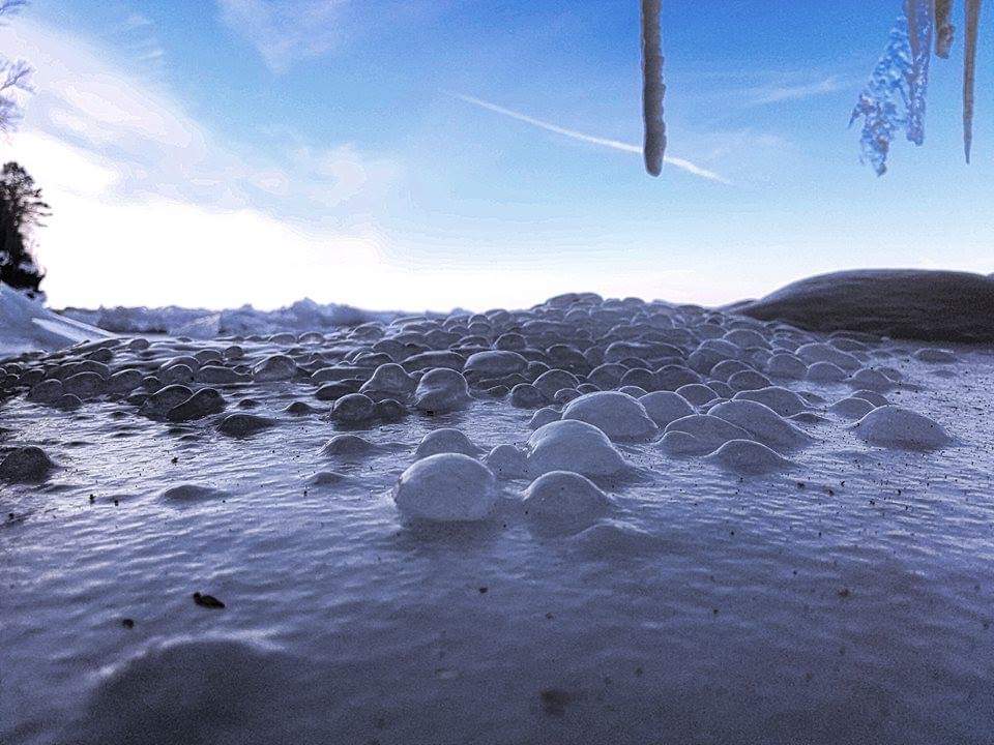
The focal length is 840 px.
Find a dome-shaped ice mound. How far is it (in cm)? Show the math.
Position in the image: (446, 489)
Edges: (393, 492), (496, 487)
Apparent span = sqrt((496 - 393)^2 + (492 - 487)^2) = 103 px
Real span ≈ 6.0 cm
Distance from the camera = focal length * real span / apparent span = 840 * 6.0 / 103 = 48.9 cm
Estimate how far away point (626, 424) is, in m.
0.61
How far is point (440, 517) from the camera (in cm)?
48.2
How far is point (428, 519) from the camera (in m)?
0.48
